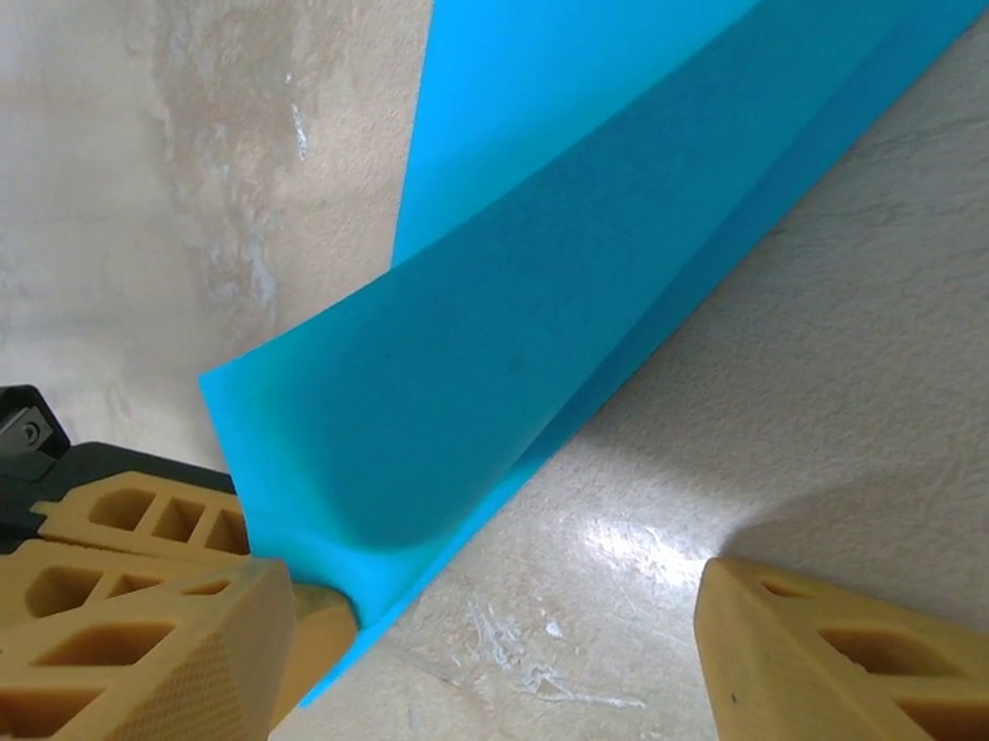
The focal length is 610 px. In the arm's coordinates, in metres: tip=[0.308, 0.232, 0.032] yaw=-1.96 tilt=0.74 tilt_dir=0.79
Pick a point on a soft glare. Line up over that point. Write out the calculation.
Soft glare: pixel (634, 547)
Where the gripper would land: (572, 536)
Offset right in the image ≈ 0.012 m
Offset up in the image ≈ 0.002 m
Image right, in the arm's axes = (cos(yaw), sin(yaw)) = (cos(-1.96), sin(-1.96)) = (-0.379, -0.925)
Image up, in the arm's axes = (-sin(yaw), cos(yaw)) = (0.925, -0.379)
Move = offset right × image right + offset up × image up = 0.012 × (-0.379, -0.925) + 0.002 × (0.925, -0.379) = (-0.003, -0.012) m
Goal = tip + move = (0.308, 0.232) + (-0.003, -0.012) = (0.305, 0.220) m
Distance to move = √((-0.003)² + (-0.012)²) = 0.012 m
Already lined up (within 0.02 m)? 0.012 < 0.02, so yes
